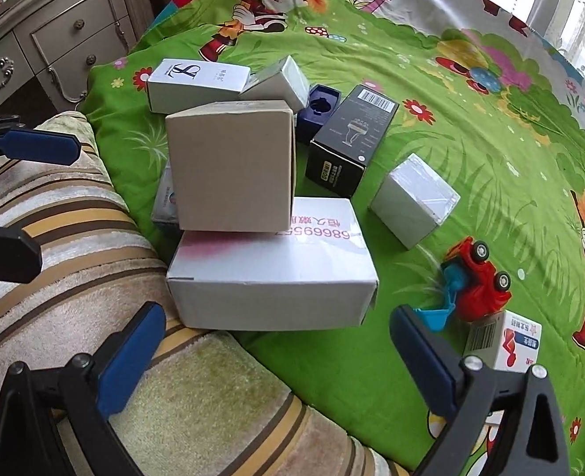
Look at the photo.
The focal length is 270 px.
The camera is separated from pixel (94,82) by 206 millimetres.
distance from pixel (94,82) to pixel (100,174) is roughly 158 millimetres
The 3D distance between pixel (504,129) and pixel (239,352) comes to 381 millimetres.
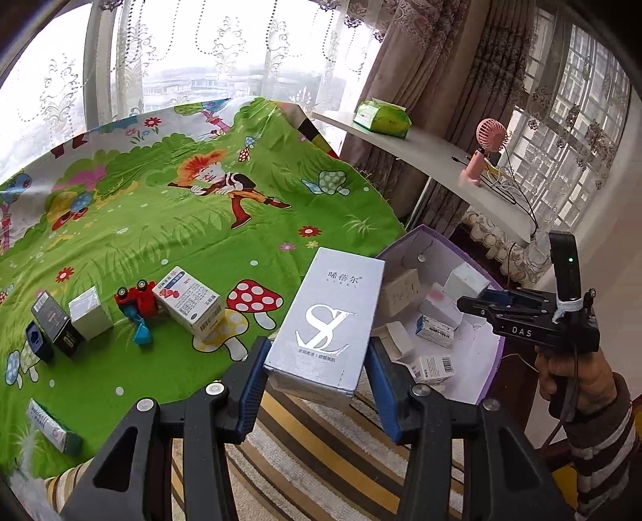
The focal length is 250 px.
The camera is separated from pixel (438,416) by 62 millimetres.
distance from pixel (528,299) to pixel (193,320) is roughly 367 millimetres
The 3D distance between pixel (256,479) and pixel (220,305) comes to 166 millimetres.
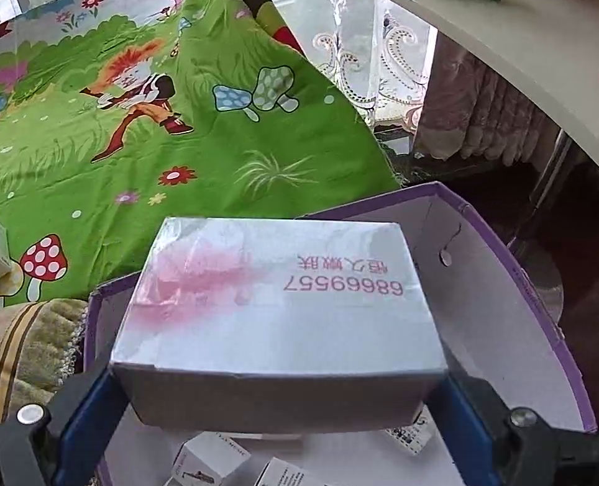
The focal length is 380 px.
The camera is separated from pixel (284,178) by 326 millimetres.
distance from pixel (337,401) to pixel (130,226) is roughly 265 millimetres
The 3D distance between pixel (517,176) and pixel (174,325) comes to 1279 millimetres.
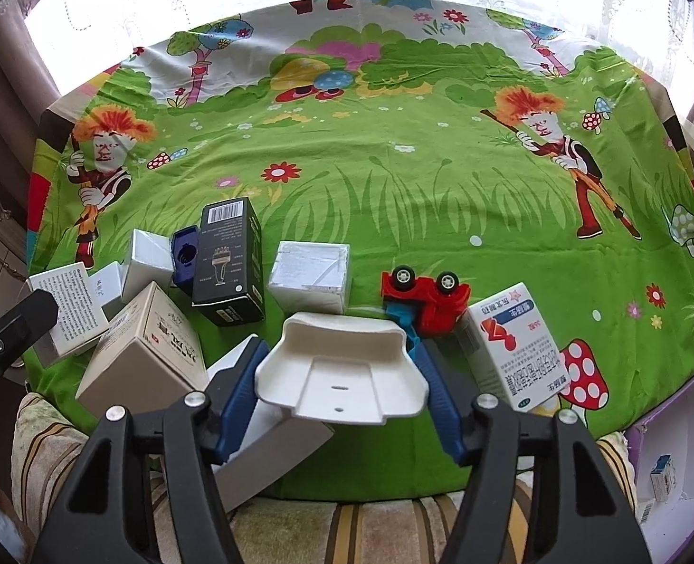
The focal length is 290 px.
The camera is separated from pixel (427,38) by 330 millimetres.
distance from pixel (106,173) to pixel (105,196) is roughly 34 millimetres
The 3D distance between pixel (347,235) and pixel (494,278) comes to 116 millimetres.
